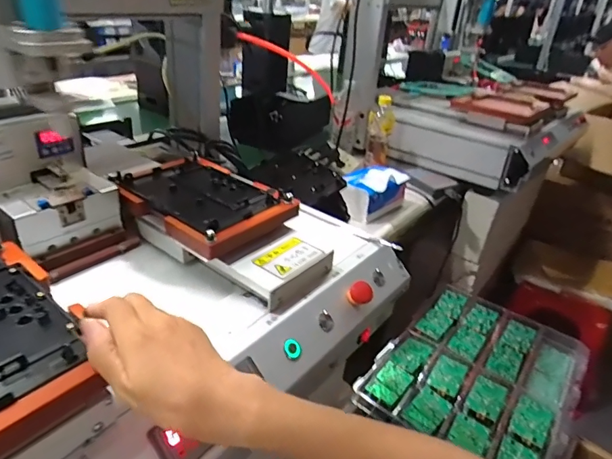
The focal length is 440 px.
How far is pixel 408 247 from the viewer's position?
1.25m

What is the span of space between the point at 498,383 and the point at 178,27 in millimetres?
917

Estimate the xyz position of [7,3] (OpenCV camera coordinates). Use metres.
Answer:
(-0.283, -0.215, 0.406)

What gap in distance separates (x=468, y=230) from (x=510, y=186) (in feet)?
0.59

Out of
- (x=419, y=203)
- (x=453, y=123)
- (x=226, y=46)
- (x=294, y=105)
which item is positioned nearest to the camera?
(x=226, y=46)

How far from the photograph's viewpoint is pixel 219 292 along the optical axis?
1.700ft

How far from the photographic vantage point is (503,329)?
104.5 centimetres

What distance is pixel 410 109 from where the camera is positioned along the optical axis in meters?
1.25

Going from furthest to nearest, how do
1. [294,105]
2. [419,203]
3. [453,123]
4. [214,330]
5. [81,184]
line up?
[294,105] > [453,123] > [419,203] > [81,184] > [214,330]

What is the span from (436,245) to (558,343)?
0.36 m

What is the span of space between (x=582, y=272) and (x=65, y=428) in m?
1.41

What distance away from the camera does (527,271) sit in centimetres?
140.9

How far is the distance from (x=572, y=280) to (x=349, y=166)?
765 millimetres

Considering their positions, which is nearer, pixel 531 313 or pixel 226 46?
pixel 226 46

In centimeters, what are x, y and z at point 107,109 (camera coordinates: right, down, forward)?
(-73.2, -44.5, 160.3)

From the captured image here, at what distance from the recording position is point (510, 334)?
102.7 centimetres

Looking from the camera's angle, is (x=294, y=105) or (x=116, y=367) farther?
(x=294, y=105)

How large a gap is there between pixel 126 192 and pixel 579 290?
1.30 m

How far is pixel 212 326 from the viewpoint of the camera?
487 millimetres

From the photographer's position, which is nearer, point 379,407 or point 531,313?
point 379,407

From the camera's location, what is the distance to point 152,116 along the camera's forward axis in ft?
5.27

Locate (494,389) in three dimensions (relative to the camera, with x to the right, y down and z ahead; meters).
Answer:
(0.373, 0.315, 0.899)

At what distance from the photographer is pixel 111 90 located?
1693 mm
